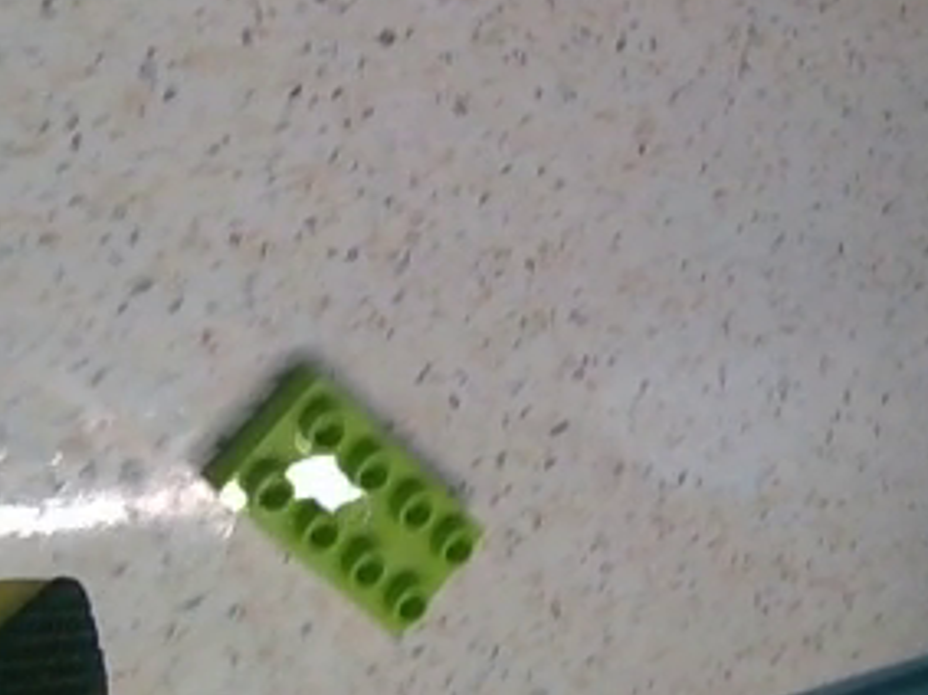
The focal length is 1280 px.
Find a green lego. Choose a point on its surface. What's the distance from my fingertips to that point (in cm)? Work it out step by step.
Where the fingertips would meet: pixel (568, 650), depth ≈ 9.3 cm
Green lego: pixel (313, 470), depth ≈ 26.8 cm
Ahead = object depth - fingertip depth = 26.8 - 9.3 = 17.5 cm
Right of the fingertips ≈ -5.1 cm
Down from the fingertips ≈ 2.6 cm
Distance = √(ahead² + right² + down²) = √(17.5² + (-5.1)² + 2.6²) = 18.4 cm
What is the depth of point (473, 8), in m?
0.278
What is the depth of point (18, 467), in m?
0.240
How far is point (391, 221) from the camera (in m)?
0.278
